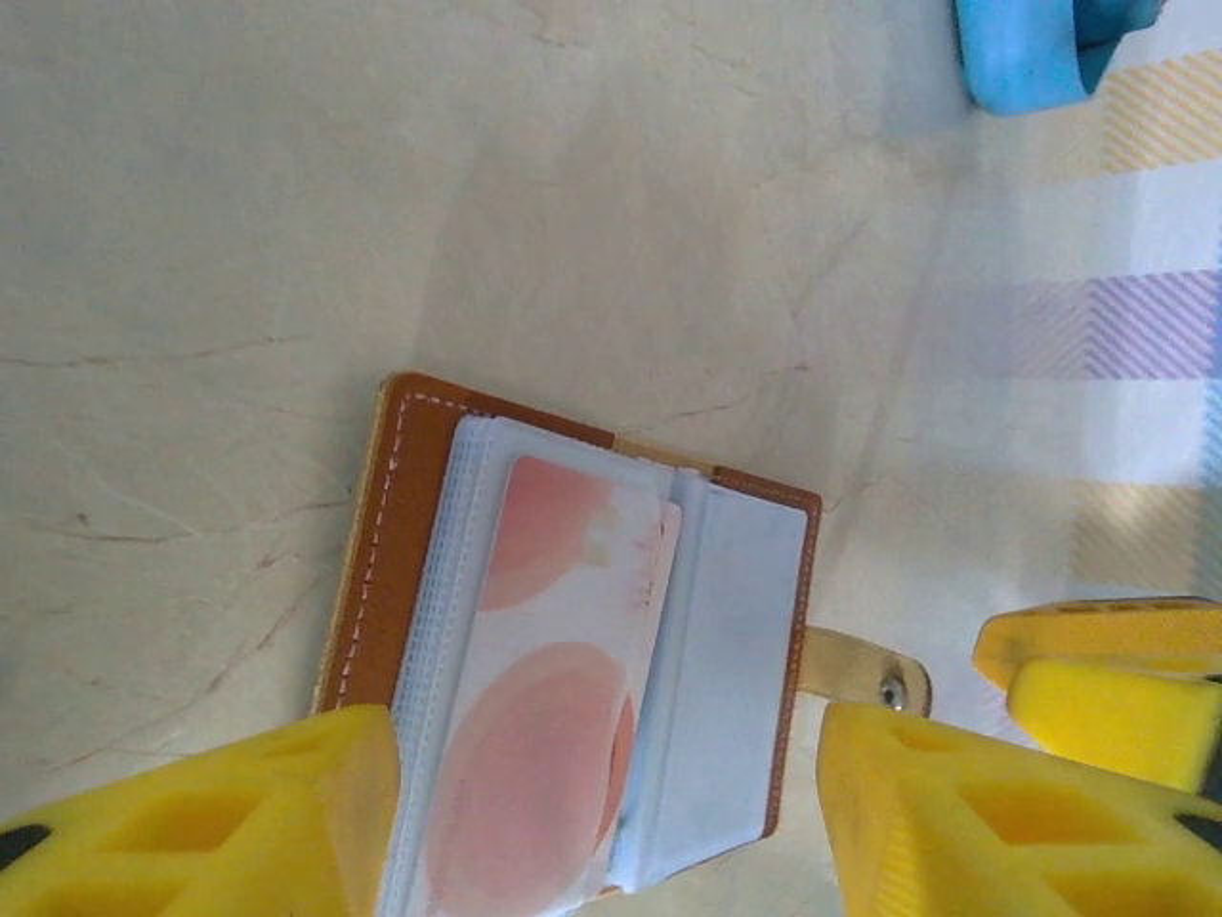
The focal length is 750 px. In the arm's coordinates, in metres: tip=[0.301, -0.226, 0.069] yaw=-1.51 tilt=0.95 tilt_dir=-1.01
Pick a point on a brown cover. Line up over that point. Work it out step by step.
Brown cover: pixel (422, 409)
Going straight down, the gripper lands at: (404, 675)
Gap right in the image ≈ 0.006 m
Gap up in the image ≈ 0.042 m
Image right, in the arm's axes = (cos(yaw), sin(yaw)) = (cos(-1.51), sin(-1.51)) = (0.061, -0.998)
Image up, in the arm's axes = (-sin(yaw), cos(yaw)) = (0.998, 0.061)
Move = gap right * image right + gap up * image up = 0.006 * (0.061, -0.998) + 0.042 * (0.998, 0.061) = (0.042, -0.003) m
Target = tip + move = (0.301, -0.226) + (0.042, -0.003) = (0.343, -0.229) m
Distance to move = sqrt(0.042^2 + (-0.003)^2) = 0.042 m
Lined up to begin with (within 0.02 m)? 0.042 >= 0.02, so no
